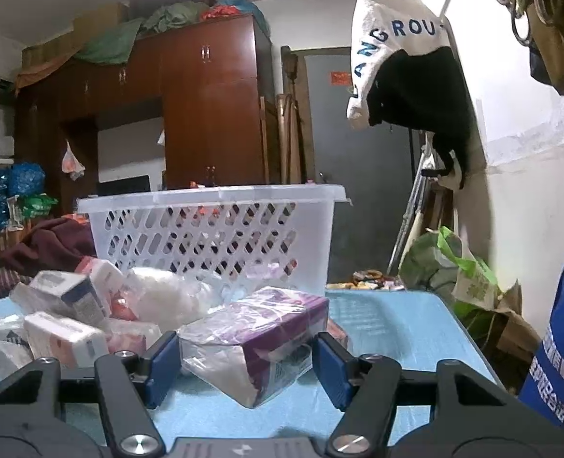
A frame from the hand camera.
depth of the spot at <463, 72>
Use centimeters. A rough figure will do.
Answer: Roughly 119 cm from the viewpoint.
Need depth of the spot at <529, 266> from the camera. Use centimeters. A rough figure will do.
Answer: Maybe 79 cm.
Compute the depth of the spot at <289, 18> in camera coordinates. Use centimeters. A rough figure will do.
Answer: Looks like 294 cm.
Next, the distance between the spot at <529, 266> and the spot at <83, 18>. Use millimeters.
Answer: It comes to 3941 mm.
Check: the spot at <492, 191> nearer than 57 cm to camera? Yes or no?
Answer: No.
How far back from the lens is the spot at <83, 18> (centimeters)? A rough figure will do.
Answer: It's roughly 275 cm from the lens.
